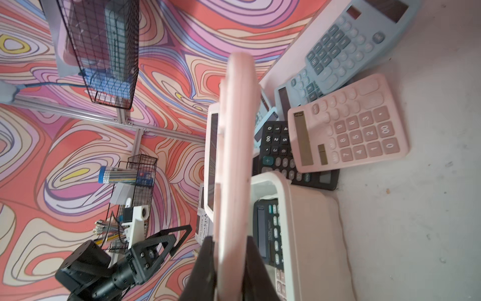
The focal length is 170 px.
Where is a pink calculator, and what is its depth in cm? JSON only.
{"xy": [346, 130], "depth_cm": 26.6}
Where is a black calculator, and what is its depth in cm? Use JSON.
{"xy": [276, 158], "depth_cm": 34.8}
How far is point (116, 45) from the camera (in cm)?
31.0
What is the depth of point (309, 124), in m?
0.31
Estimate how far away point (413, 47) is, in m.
0.23
